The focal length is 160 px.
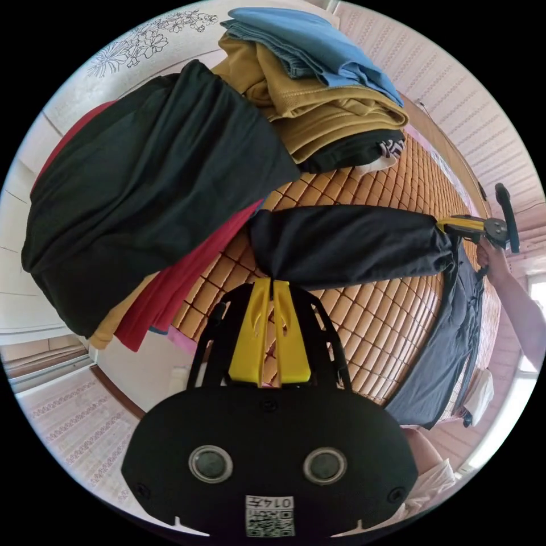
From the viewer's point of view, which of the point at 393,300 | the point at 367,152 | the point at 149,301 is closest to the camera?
the point at 149,301

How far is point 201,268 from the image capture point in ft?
0.567

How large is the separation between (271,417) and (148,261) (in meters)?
0.139

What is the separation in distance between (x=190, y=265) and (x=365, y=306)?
278mm

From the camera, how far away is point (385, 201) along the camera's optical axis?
0.268 m

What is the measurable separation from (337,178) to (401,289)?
0.827 feet

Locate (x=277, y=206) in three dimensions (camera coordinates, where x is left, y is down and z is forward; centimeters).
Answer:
(-0.4, -11.1, 23.9)

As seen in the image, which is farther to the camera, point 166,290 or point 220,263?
point 220,263

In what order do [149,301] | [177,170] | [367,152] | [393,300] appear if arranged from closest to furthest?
[177,170] < [149,301] < [367,152] < [393,300]

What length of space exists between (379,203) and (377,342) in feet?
0.881

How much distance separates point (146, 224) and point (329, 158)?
0.255 meters

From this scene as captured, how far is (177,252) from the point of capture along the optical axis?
123mm

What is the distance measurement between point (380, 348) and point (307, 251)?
0.767 feet

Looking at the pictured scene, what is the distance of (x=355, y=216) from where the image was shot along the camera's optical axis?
0.219 meters

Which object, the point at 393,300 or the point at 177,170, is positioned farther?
the point at 393,300

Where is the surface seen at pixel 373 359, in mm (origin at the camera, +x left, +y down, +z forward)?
(-185, 153, 246)

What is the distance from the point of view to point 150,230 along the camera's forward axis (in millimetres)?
98

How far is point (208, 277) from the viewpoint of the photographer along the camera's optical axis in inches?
8.57

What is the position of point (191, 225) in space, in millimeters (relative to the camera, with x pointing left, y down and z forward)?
(69, -43, 119)

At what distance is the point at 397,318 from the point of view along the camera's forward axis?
0.260m

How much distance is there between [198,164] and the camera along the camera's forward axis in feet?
0.331

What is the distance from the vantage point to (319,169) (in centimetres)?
22.1

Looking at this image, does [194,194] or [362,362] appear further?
[362,362]
